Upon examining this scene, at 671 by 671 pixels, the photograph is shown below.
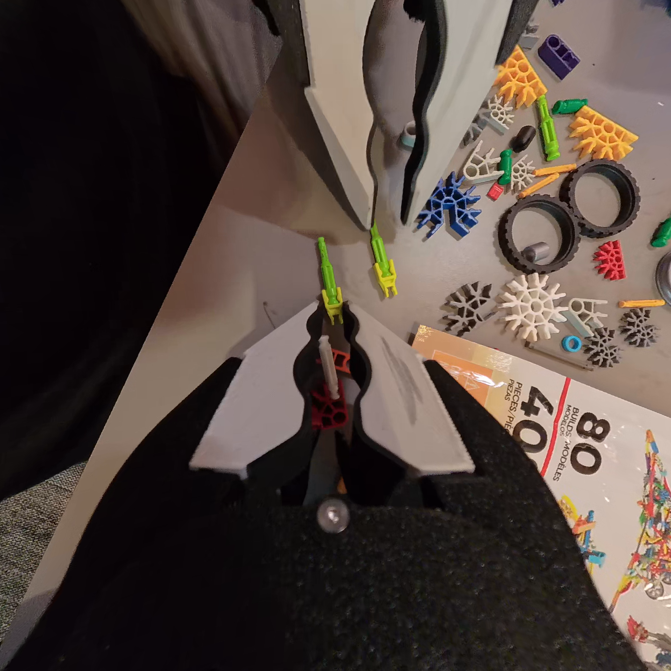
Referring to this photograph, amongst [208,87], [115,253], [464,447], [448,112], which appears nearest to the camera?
[464,447]

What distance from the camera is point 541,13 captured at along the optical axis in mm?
170

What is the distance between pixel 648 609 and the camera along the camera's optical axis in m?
0.152

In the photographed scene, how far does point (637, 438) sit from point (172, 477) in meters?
0.221

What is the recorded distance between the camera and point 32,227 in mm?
117

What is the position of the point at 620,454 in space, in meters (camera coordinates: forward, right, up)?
(0.152, 0.153, -0.064)

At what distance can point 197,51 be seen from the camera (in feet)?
0.794

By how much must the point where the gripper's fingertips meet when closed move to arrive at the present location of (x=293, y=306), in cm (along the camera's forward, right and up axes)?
(0.0, -2.4, 0.1)

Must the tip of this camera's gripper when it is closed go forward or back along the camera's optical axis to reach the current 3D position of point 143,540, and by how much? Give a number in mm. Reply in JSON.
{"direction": "back", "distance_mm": 101}

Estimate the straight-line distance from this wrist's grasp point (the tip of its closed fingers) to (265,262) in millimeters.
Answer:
46

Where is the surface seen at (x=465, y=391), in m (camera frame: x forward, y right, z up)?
(0.083, 0.038, -0.017)

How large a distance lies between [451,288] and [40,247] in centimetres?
19.5

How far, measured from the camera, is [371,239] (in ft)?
0.505

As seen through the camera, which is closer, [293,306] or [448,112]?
[448,112]

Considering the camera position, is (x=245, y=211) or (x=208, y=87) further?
(x=208, y=87)

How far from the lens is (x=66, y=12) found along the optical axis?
12.5cm

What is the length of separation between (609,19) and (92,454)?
38.7cm

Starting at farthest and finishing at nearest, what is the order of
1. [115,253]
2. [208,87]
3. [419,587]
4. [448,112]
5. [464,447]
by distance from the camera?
[208,87] > [115,253] > [448,112] > [464,447] > [419,587]

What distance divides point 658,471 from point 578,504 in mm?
52

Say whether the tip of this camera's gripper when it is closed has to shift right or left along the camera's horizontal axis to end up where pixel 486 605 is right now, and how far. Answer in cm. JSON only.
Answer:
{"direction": "right", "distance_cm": 2.2}

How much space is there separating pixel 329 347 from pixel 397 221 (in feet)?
0.269

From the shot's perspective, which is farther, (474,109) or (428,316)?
(428,316)

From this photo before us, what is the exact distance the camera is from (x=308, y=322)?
0.382 ft

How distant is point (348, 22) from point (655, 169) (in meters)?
0.207

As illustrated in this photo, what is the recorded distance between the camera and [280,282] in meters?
0.153

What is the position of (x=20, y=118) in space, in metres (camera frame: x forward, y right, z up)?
(0.111, -0.124, 0.086)

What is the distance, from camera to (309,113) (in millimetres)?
158
